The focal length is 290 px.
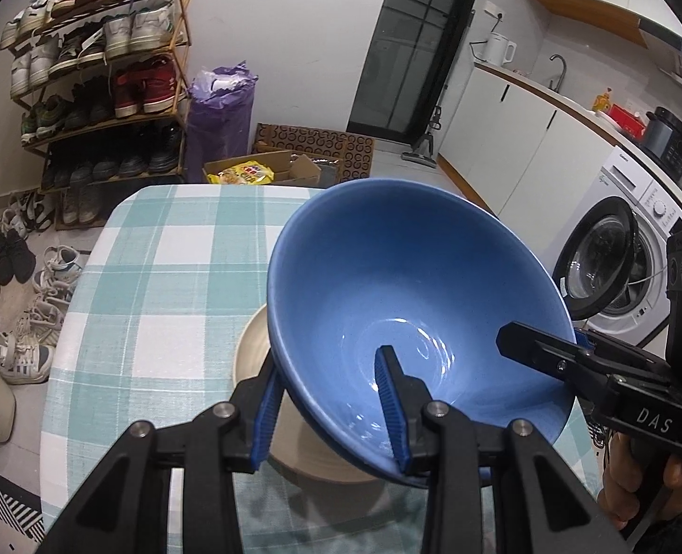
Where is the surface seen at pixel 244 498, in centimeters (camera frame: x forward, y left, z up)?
(17.7, 7.7, -18.2)

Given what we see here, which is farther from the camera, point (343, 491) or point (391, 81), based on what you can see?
point (391, 81)

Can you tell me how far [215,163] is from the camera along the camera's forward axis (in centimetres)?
75.1

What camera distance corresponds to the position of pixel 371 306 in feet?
0.62

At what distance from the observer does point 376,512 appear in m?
0.19

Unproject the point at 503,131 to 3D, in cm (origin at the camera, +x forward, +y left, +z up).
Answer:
(134.4, -95.4, 84.7)

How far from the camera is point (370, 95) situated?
1.60 metres

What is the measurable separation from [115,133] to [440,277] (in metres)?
1.17

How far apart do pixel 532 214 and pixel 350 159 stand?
96.7 cm

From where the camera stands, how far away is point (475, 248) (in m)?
0.19

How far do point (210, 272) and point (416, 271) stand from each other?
0.24 metres

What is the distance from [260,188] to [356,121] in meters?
1.57

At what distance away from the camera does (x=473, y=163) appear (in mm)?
1631

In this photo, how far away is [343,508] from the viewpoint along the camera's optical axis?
190 millimetres

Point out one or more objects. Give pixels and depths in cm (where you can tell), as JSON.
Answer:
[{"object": "open cardboard box", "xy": [259, 169], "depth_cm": 78.2}, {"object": "cream plate", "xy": [252, 348], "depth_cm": 24.5}, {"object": "shoe rack", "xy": [103, 84]}, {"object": "purple bag", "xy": [221, 112], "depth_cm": 64.4}, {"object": "green-and-white checked cloth", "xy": [160, 287], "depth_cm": 29.0}, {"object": "washing machine", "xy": [618, 258]}]

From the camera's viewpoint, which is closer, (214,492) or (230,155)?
(214,492)

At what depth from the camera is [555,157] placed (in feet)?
3.41

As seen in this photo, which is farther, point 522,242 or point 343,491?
point 343,491
